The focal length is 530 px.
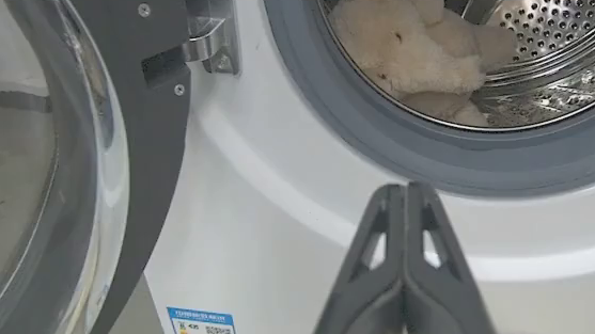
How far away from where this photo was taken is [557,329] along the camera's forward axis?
0.45 meters

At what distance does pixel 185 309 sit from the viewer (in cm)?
56.5

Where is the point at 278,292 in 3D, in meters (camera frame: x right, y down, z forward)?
(-0.018, 0.121, 0.516)

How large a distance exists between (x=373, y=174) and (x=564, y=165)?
155 millimetres

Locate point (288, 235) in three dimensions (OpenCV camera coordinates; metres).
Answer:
(-0.007, 0.060, 0.467)

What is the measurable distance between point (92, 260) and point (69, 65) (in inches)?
3.61

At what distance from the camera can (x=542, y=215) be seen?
0.41 m

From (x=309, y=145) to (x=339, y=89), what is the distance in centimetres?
5.6

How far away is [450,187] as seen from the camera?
41.6 centimetres

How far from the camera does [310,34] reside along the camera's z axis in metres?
0.38

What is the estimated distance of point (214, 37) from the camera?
37.8 cm

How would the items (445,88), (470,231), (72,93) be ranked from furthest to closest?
(445,88), (470,231), (72,93)

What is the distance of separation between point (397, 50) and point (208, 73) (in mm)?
190

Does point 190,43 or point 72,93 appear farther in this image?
point 190,43

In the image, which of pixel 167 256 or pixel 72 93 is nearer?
pixel 72 93

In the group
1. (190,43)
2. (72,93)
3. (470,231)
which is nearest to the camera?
(72,93)

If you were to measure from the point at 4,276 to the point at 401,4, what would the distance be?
393mm

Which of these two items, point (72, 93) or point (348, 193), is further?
point (348, 193)

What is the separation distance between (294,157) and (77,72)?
22.8cm

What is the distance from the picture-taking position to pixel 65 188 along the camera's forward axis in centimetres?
29.1

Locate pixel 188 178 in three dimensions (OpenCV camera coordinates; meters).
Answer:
(-0.086, 0.010, 0.455)

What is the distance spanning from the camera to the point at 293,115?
1.375ft

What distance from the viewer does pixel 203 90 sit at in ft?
1.38
